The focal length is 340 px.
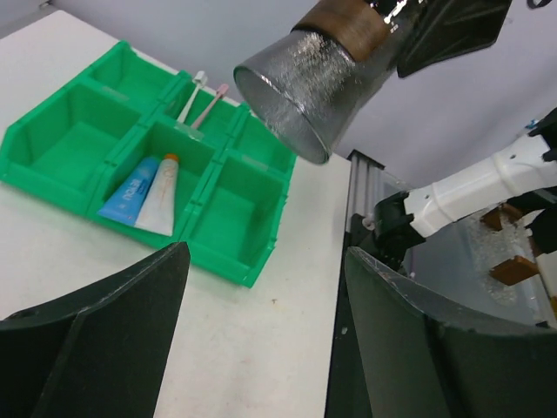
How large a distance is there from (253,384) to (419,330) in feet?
1.391

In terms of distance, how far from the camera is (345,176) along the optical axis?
782mm

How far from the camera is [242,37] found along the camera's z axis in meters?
0.698

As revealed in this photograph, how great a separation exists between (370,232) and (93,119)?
52.9 centimetres

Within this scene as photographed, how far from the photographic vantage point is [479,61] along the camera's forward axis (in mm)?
646

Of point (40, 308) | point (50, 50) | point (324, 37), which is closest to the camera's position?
point (40, 308)

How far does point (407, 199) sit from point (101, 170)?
1.464 ft

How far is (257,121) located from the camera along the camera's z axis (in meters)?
0.690

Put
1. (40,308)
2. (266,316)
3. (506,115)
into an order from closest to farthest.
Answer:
(40,308), (266,316), (506,115)

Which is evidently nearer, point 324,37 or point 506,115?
point 324,37

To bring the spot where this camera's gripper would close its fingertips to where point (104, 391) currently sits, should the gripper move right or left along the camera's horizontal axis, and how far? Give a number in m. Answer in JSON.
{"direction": "left", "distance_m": 0.036}

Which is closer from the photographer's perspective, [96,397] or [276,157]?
[96,397]

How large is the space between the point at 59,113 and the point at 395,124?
25.56 inches

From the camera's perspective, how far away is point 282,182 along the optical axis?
557 mm

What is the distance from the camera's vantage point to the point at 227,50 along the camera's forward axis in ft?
2.370

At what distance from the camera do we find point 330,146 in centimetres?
19.8

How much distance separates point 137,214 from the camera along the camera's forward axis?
1.467 ft

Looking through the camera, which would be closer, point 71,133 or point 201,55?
point 71,133

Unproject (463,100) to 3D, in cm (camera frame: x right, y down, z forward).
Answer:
(38.7, -23.3, 70.3)

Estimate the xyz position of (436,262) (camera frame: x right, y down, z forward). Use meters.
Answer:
(0.349, 0.108, 0.744)

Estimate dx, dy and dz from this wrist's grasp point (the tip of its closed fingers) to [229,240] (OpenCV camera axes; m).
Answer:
(-0.070, 0.027, 0.395)

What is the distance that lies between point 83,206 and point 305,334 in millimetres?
358

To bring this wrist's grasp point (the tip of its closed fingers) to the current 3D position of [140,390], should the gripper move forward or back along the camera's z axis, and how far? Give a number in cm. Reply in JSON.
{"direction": "back", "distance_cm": 4.8}

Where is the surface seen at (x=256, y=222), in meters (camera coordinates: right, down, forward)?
(-0.035, 0.016, 0.588)

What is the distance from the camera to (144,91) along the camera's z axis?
65.1 cm

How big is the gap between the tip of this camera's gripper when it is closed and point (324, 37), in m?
0.126

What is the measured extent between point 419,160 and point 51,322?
866 millimetres
